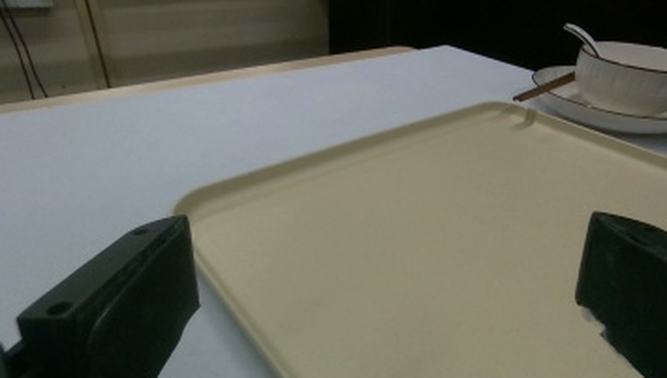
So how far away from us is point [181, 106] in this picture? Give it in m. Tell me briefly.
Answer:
Somewhere near 0.417 metres.
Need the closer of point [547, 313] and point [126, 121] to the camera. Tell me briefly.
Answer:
Point [547, 313] sits closer.
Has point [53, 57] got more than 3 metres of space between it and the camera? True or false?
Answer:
false
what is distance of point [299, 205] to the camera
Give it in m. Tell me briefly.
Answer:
Its depth is about 0.274 metres.
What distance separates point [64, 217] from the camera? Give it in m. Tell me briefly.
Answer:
Looks like 0.256 metres.
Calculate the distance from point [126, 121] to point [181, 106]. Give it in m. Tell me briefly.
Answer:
approx 0.056 metres
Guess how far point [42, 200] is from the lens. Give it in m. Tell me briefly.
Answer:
It's roughly 0.270 metres from the lens.
